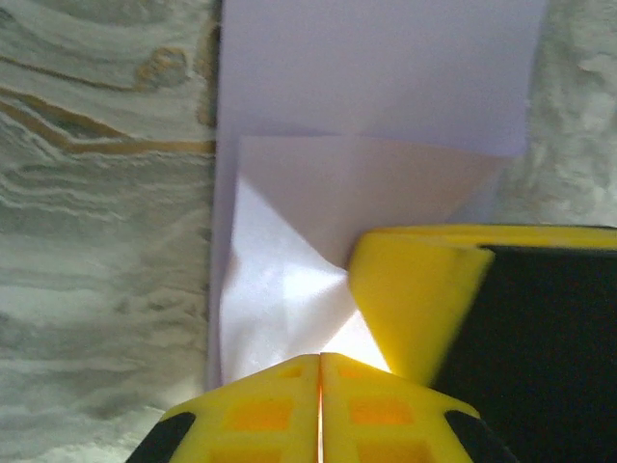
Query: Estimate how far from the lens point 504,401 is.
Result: Roughly 6.8 cm from the viewpoint.
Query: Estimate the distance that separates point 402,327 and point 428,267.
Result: About 1.4 cm.
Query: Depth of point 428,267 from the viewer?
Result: That's 7.6 cm.
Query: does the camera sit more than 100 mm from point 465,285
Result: No.
